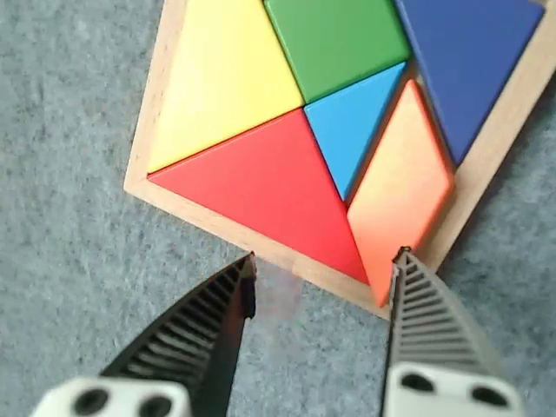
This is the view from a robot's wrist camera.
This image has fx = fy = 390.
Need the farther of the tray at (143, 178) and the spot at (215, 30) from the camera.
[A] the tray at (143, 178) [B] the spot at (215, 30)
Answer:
A
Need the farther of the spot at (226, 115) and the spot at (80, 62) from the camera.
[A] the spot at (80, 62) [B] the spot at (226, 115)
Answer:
A
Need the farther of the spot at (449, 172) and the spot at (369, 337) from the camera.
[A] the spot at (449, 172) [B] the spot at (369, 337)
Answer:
B
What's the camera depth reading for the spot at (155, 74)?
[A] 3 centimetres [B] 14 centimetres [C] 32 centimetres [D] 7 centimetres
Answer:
B
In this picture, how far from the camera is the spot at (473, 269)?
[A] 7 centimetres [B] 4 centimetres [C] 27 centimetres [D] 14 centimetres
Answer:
D
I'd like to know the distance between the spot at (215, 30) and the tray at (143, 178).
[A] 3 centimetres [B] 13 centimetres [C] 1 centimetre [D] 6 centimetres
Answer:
D
